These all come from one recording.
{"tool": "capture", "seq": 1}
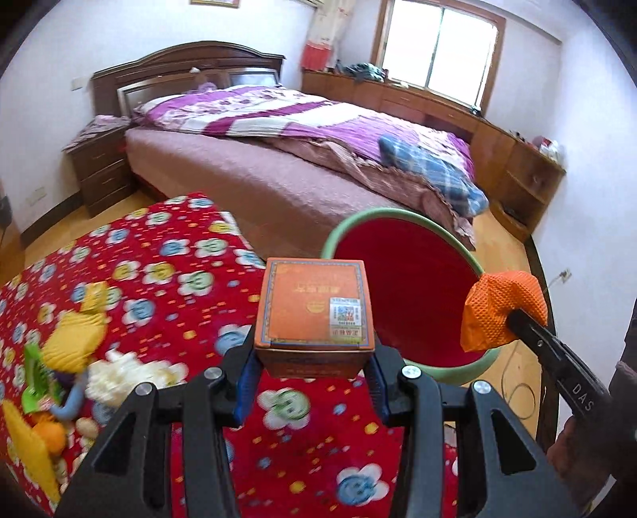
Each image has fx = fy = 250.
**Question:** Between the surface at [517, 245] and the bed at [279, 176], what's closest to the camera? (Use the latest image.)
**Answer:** bed at [279, 176]

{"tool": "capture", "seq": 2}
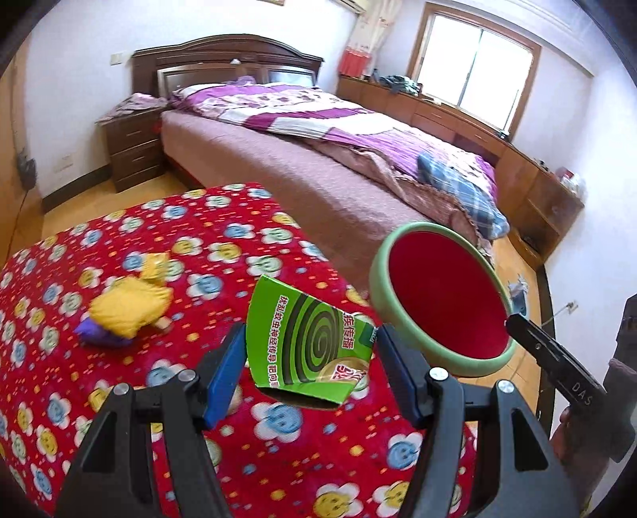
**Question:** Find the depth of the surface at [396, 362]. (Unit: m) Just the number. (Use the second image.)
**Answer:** 0.09

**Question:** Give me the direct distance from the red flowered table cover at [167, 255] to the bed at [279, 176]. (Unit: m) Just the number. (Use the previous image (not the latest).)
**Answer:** 0.51

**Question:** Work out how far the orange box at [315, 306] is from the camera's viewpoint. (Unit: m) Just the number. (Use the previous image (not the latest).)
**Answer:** 0.09

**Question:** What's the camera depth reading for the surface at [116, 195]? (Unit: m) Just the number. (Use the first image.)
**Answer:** 1.21

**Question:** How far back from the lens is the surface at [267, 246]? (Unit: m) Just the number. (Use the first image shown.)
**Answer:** 0.80

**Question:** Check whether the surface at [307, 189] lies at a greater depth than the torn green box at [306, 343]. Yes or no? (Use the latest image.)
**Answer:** yes

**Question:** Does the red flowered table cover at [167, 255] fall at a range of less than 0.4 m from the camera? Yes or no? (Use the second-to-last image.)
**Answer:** yes

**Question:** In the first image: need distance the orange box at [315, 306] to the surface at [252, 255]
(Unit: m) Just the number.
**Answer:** 0.21

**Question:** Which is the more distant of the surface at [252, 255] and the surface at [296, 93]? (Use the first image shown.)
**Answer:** surface at [296, 93]

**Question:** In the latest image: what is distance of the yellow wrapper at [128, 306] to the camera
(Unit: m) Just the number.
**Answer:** 0.17

